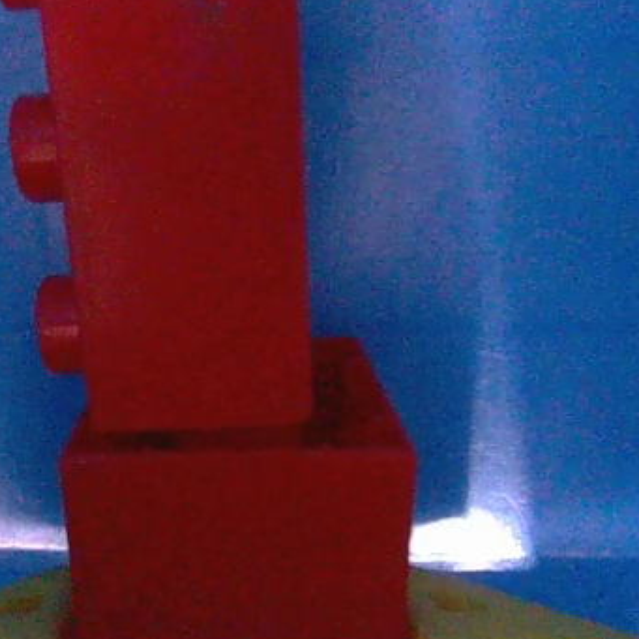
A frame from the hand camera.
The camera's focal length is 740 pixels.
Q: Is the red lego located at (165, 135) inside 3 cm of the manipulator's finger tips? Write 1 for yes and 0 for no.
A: 0
